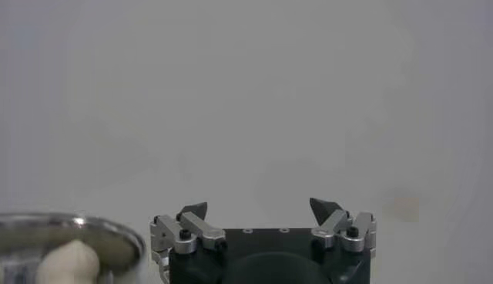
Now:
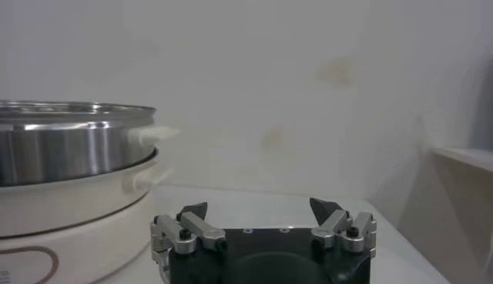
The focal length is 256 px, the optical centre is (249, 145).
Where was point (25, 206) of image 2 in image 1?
out of view
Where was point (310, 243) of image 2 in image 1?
on the gripper
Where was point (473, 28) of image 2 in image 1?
out of view
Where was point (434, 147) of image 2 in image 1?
out of view
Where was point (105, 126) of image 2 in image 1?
out of view
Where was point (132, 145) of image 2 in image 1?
out of view
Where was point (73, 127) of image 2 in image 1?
out of view
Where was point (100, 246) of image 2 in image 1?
out of view
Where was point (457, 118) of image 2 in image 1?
out of view
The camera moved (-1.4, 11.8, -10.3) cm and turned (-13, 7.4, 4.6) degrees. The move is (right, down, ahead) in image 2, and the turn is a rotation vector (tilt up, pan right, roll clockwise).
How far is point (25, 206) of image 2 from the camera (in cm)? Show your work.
In image 1: out of view, so can't triangulate
Depth ≈ 26.9 cm
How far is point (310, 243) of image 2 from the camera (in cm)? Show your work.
In image 1: it moves with the camera, so can't triangulate
Depth ≈ 14.9 cm
